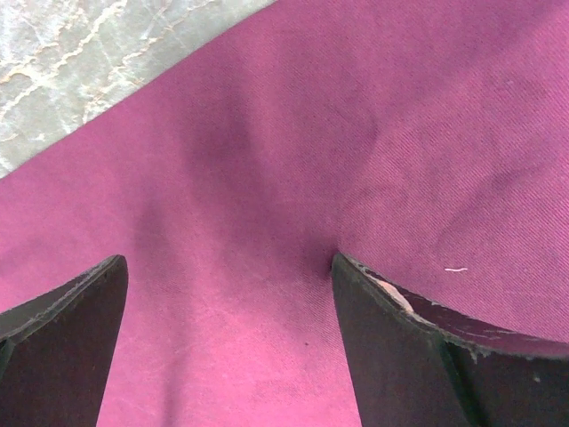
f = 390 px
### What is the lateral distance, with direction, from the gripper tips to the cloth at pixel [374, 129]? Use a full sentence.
The off-center distance of the cloth at pixel [374, 129] from the gripper centerline is 5.0 centimetres right.

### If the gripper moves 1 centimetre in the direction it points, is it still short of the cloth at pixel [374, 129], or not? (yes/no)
Yes.

